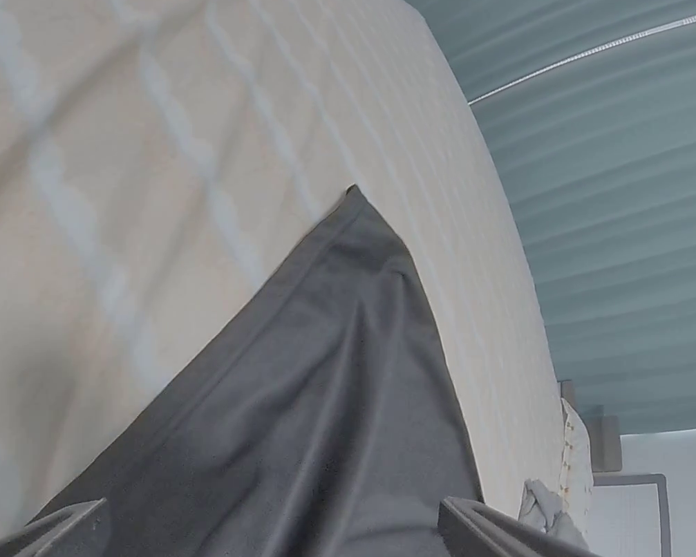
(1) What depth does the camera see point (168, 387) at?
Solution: Point (168, 387) sits about 12.5 centimeters away.
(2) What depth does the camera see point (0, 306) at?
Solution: Point (0, 306) sits about 8.3 centimeters away.
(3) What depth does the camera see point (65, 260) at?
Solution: Point (65, 260) sits about 10.6 centimeters away.
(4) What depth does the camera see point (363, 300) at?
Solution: Point (363, 300) sits about 24.9 centimeters away.
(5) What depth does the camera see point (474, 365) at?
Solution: Point (474, 365) sits about 44.1 centimeters away.
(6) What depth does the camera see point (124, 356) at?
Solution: Point (124, 356) sits about 11.5 centimeters away.
